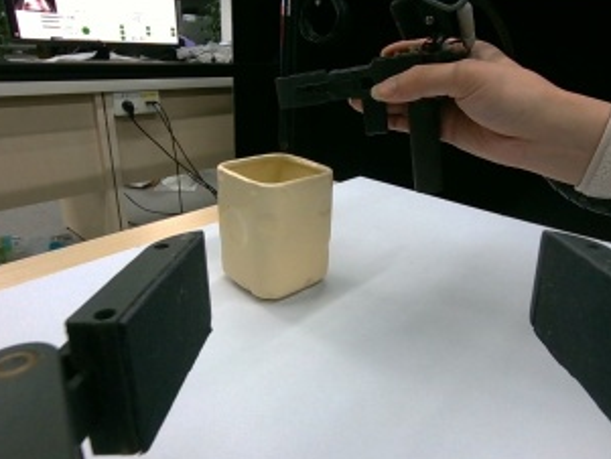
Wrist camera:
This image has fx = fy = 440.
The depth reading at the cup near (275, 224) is 35.2 centimetres.
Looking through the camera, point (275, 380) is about 30.0 centimetres away.
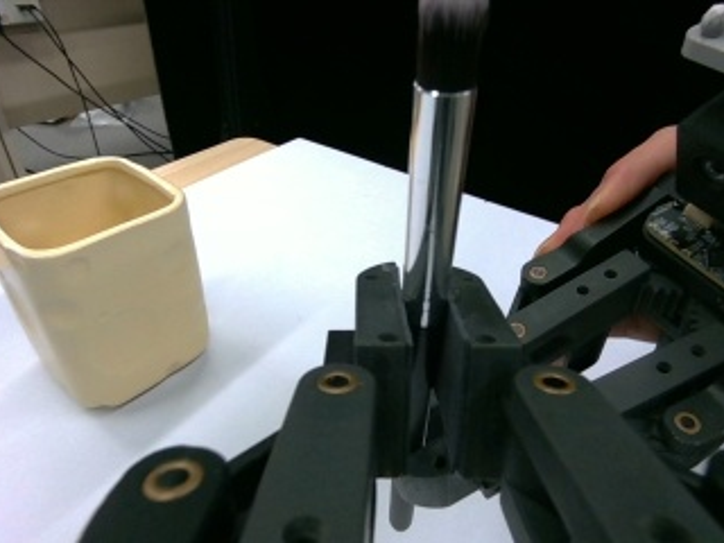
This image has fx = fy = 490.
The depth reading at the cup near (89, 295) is 22.4 centimetres.
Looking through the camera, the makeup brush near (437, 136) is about 7.1 centimetres away.
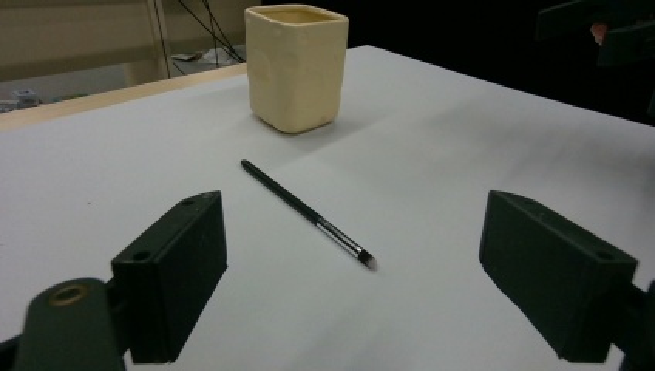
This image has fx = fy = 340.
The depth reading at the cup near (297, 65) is 30.1 centimetres.
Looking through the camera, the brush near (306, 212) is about 25.1 centimetres away.
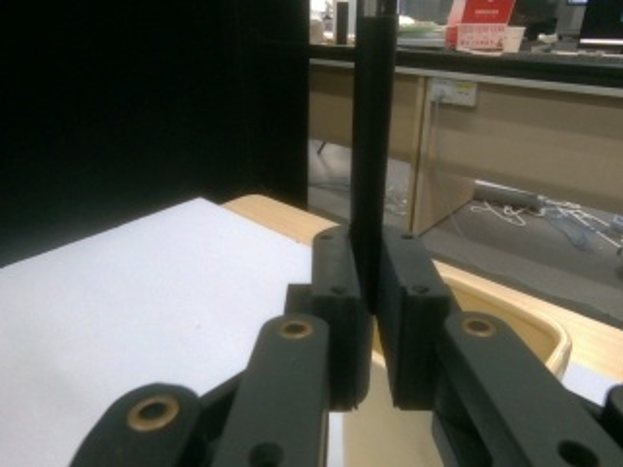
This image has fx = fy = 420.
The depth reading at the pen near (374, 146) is 9.2 centimetres.
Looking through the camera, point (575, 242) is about 173.7 centimetres away.
